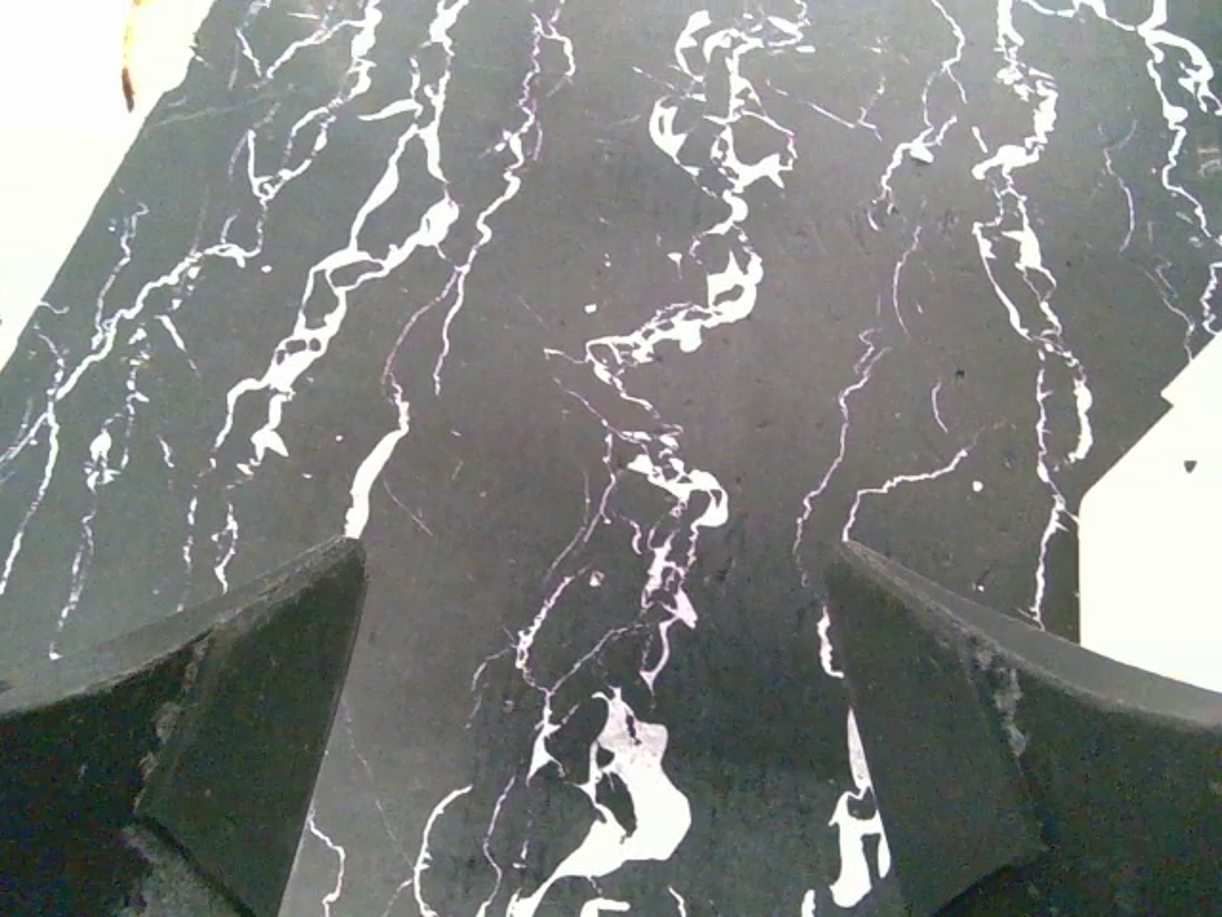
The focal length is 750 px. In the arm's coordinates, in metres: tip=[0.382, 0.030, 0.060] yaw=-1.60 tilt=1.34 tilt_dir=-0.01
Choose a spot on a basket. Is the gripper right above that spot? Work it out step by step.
Basket: at (1165, 535)
Going straight down, the gripper lands at: (610, 627)
Offset right in the image ~ 0.136 m
Offset up in the image ~ 0.016 m
Image right, in the arm's axes = (cos(yaw), sin(yaw)) = (cos(-1.60), sin(-1.60)) = (-0.029, -1.000)
Image up, in the arm's axes = (-sin(yaw), cos(yaw)) = (1.000, -0.029)
Move = offset right * image right + offset up * image up = 0.136 * (-0.029, -1.000) + 0.016 * (1.000, -0.029) = (0.012, -0.136) m
Goal = tip + move = (0.382, 0.030) + (0.012, -0.136) = (0.394, -0.106) m
Distance to move = sqrt(0.012**2 + (-0.136)**2) = 0.137 m
Lined up (within 0.02 m)? 0.137 >= 0.02, so no
